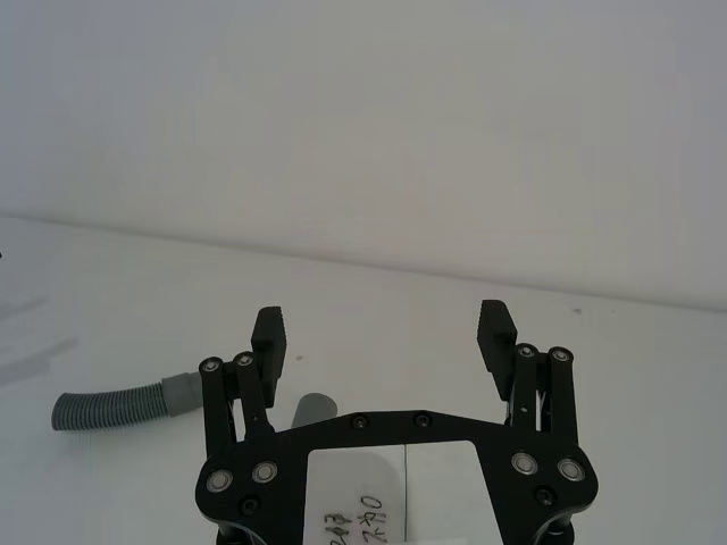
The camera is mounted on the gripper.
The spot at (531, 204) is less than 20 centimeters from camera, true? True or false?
False.
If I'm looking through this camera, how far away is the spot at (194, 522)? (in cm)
From the lens, the spot at (194, 522) is about 24.2 centimeters away.
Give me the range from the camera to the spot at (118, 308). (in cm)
The distance from the camera to the spot at (118, 308) is 38.6 centimeters.
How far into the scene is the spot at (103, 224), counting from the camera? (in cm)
In this image, the depth of the spot at (103, 224) is roughly 52.6 centimeters.
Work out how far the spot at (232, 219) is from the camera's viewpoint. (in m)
From the lens, the spot at (232, 219) is about 0.480 meters away.
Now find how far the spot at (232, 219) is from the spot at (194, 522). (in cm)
The spot at (232, 219) lies at a distance from the spot at (194, 522) of about 31.1 centimeters.
